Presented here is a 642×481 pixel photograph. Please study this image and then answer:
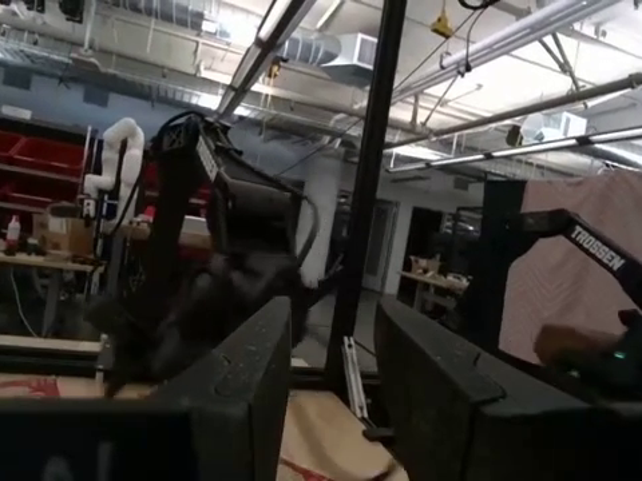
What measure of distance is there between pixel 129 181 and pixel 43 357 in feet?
6.251

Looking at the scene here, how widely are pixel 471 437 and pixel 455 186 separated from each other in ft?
17.030

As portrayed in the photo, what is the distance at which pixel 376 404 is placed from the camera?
0.775 m

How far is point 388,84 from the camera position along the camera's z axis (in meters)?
0.778

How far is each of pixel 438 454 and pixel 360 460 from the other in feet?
1.853

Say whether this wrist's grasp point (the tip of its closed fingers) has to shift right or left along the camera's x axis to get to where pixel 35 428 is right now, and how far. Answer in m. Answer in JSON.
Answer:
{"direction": "left", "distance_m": 0.028}

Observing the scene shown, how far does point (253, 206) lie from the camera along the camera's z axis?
0.392 meters

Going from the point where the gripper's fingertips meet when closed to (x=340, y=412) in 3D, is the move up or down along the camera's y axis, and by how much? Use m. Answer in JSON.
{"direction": "down", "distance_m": 0.265}

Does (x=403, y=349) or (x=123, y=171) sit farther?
(x=123, y=171)

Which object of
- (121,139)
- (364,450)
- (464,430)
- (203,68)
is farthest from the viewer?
(203,68)

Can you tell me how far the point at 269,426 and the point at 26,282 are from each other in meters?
3.286

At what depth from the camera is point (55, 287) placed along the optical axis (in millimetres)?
2761

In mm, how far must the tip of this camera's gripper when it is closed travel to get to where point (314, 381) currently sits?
727

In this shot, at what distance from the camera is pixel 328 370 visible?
31.54 inches

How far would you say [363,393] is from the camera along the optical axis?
744 millimetres

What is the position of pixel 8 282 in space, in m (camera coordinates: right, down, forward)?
(-1.939, 0.262, 2.568)

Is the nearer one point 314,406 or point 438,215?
point 314,406

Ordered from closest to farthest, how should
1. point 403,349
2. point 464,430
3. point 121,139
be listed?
point 464,430
point 403,349
point 121,139

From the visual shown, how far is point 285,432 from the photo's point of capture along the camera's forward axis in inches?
23.90

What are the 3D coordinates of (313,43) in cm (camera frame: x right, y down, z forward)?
(-6.2, -156.0, 342.9)

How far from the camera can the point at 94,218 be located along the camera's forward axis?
246.7 cm

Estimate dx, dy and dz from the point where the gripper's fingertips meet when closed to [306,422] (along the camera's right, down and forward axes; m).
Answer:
(-0.027, 0.256, 0.540)

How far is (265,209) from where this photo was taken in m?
0.397

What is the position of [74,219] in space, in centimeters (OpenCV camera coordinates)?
(-145.5, -12.2, 247.0)

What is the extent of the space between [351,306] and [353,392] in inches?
5.80

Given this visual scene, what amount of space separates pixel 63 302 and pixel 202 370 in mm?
3584

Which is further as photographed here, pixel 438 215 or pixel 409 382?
pixel 438 215
